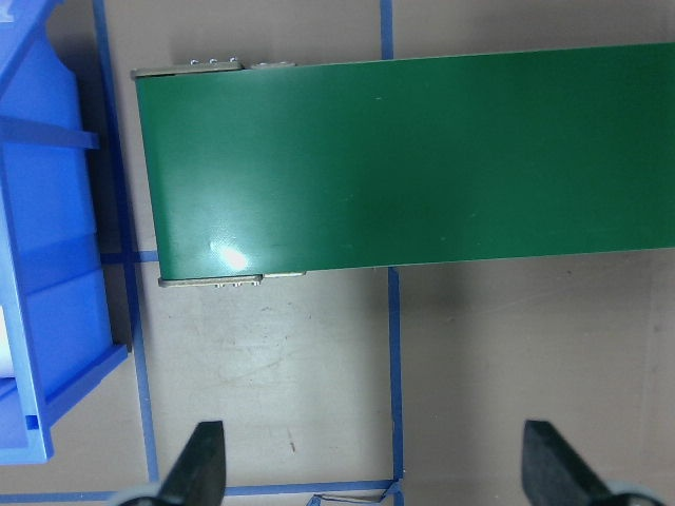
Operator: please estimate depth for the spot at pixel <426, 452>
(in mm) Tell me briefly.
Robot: The estimated depth of the spot at pixel <426, 452> from the camera is 476 mm.
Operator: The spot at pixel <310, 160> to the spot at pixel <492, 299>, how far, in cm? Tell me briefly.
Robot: From the spot at pixel <310, 160> to the spot at pixel <492, 299> it is 21.5 cm.
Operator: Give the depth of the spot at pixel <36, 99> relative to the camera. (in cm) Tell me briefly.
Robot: Seen from the camera, the spot at pixel <36, 99> lies at a depth of 34.7 cm.
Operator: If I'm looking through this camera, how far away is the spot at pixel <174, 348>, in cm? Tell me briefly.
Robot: The spot at pixel <174, 348> is at a depth of 45.7 cm.
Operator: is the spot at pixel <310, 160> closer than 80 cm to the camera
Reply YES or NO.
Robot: YES
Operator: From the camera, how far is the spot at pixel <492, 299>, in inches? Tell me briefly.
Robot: Looking through the camera, the spot at pixel <492, 299> is about 17.7 in away.
